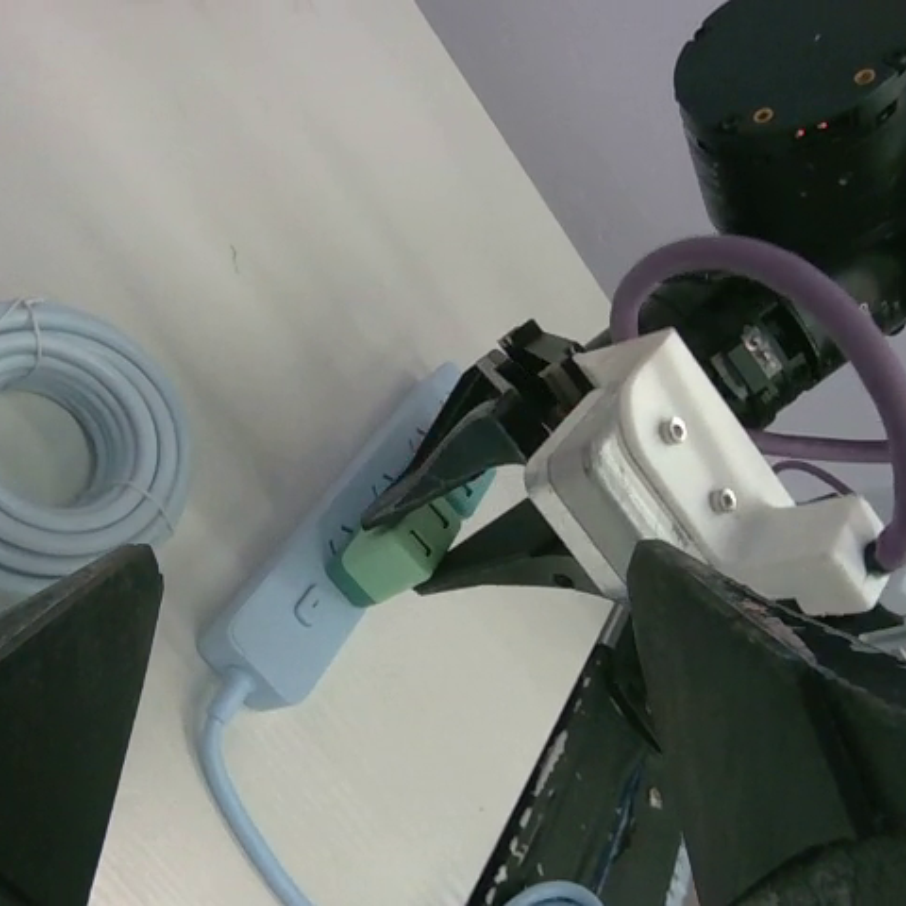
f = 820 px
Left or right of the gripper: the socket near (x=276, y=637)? Left.
